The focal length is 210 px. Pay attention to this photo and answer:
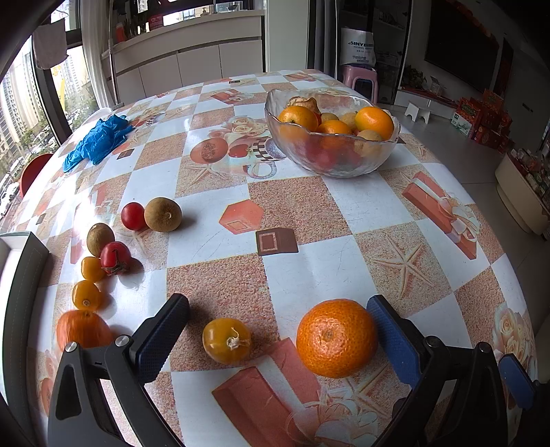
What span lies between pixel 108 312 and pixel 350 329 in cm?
14.8

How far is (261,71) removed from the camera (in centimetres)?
116.0

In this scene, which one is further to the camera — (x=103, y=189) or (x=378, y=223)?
(x=103, y=189)

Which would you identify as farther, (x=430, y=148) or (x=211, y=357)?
(x=430, y=148)

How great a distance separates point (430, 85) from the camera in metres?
1.539

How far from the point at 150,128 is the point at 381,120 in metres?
0.318

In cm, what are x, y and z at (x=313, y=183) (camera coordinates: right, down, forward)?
(3.0, -4.3, 17.3)

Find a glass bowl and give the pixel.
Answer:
[344, 162]

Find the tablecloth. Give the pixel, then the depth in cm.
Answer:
(361, 206), 15.7 cm

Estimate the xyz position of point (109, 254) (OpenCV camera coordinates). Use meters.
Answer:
(-0.112, 0.013, 0.109)

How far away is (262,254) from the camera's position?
0.132 metres

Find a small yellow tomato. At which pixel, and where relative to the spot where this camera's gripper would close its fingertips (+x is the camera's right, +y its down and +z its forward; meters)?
(227, 340), offset (-0.021, 0.011, -0.049)

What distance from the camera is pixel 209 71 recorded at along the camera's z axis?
1.069 metres

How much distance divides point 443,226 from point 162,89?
1.675 meters

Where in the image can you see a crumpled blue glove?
(98, 141)

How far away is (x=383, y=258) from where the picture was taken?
130 millimetres

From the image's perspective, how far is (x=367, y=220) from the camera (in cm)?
14.9

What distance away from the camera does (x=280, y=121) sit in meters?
0.141

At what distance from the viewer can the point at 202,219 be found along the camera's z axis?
0.149 m

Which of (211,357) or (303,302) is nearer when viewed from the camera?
(211,357)

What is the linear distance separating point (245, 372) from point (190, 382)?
0.103 ft
